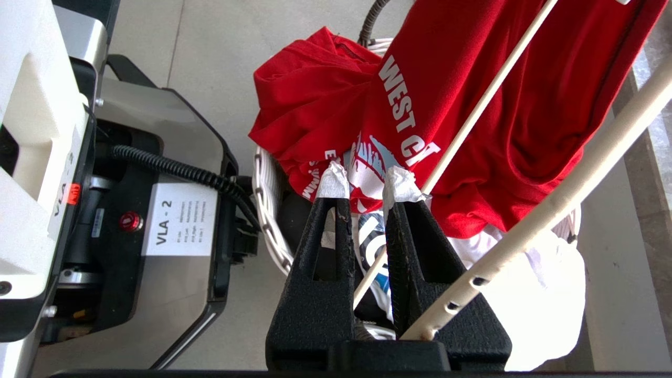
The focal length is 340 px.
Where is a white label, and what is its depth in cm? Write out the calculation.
Location: (182, 203)
Edges: (176, 255), (185, 182)
Apparent size = sqrt((185 - 176)^2 + (255 - 182)^2) = 74 px
True size ≈ 10.1 cm
Depth = focal length * true size / apparent size = 340 * 10.1 / 74 = 46.4 cm
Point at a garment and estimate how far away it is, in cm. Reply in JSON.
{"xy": [342, 97], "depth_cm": 36.2}
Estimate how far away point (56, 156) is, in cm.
29.3
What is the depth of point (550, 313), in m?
0.32
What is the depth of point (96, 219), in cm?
48.8
